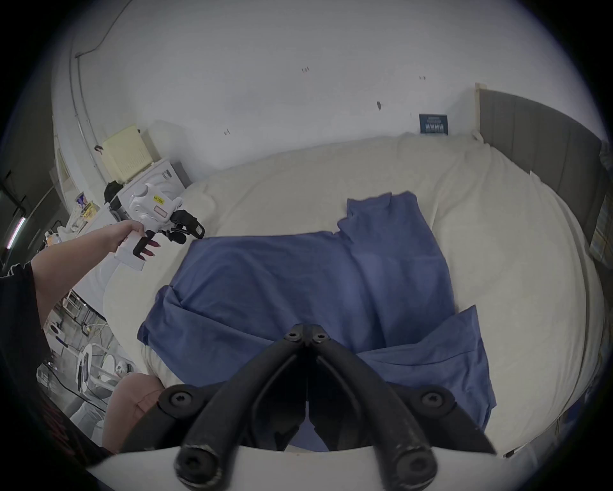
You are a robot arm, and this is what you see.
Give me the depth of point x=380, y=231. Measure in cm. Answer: 31.8
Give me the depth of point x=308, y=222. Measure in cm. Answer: 39.9
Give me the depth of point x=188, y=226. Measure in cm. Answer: 41.1
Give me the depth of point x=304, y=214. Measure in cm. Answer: 42.6
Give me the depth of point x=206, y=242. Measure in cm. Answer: 46.3
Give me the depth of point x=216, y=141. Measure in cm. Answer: 109.1
